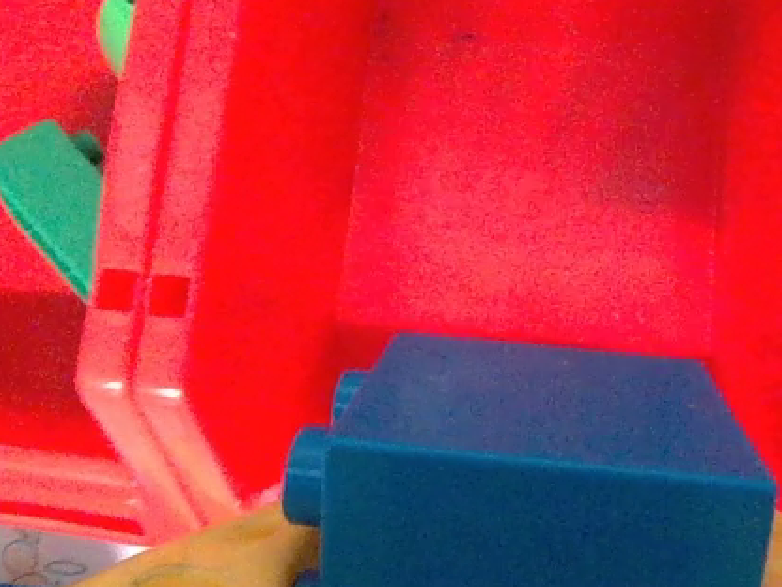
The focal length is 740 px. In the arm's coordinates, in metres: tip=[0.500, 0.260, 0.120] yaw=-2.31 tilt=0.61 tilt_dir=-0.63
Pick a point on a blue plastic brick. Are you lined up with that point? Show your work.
Blue plastic brick: at (529, 525)
Where the gripper would land if lowered straight down: (505, 533)
Error right in the picture ≈ 0.005 m
Error up in the picture ≈ 0.007 m
Picture right, in the arm's axes = (cos(yaw), sin(yaw)) = (cos(-2.31), sin(-2.31)) = (-0.674, -0.739)
Picture up, in the arm's axes = (-sin(yaw), cos(yaw)) = (0.739, -0.674)
Move = error right × picture right + error up × picture up = 0.005 × (-0.674, -0.739) + 0.007 × (0.739, -0.674) = (0.002, -0.008) m
Target = tip + move = (0.500, 0.260) + (0.002, -0.008) = (0.502, 0.252) m
Length of the move = √(0.002² + (-0.008)²) = 0.008 m
Lined up (within 0.02 m)? 0.008 < 0.02, so yes
